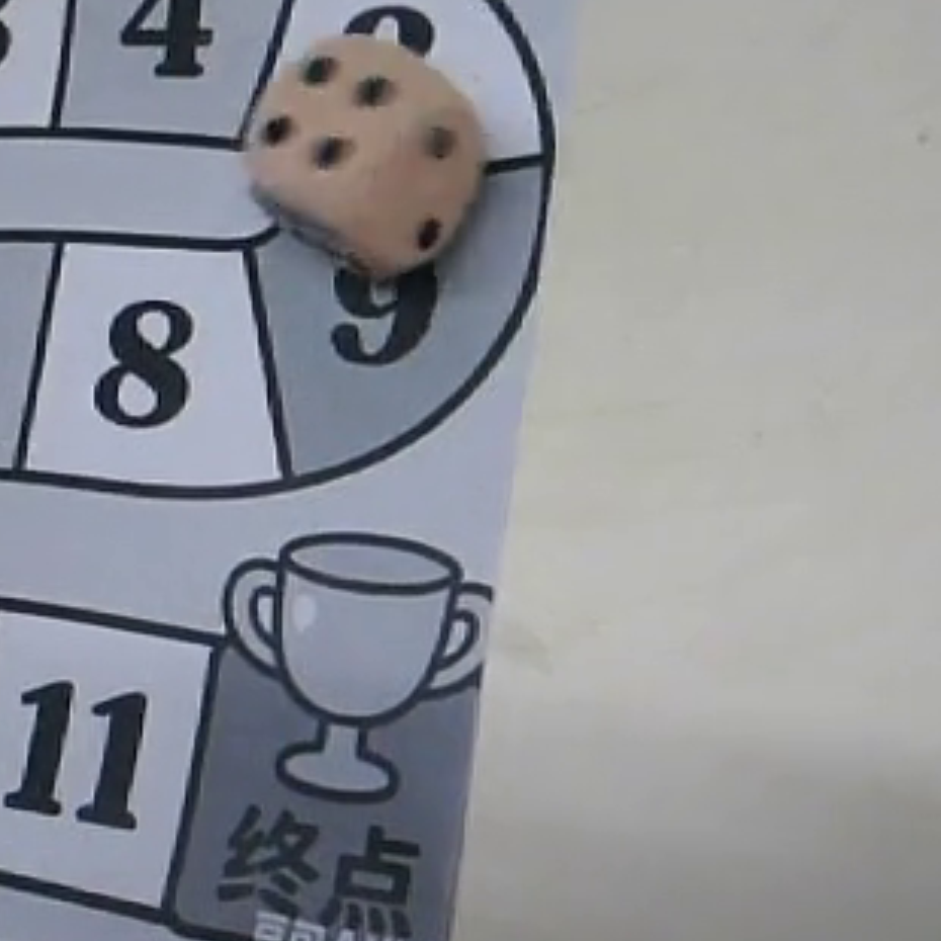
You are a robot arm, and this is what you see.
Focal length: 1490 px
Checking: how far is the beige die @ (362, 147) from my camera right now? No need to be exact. About 236 mm from the camera.
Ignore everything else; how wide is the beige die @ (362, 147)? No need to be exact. 38 mm, roughly.
